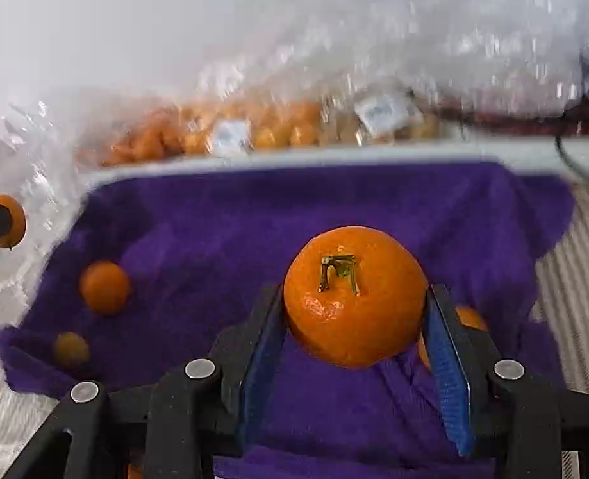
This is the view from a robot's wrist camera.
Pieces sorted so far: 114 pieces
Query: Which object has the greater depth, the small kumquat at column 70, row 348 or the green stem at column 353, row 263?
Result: small kumquat
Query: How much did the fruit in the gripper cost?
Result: Can't tell from the photo.
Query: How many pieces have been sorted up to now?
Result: 114 pieces
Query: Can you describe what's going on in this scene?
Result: A black gripper with blue inner pads is holding up an orange citrus fruit above a purple cloth. A few more round fruits rest on the cloth, and clear plastic bags, some with orange contents, sit in the background.
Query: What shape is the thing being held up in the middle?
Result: It is round, like a slightly flattened ball.
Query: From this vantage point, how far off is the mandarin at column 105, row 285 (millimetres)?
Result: 266
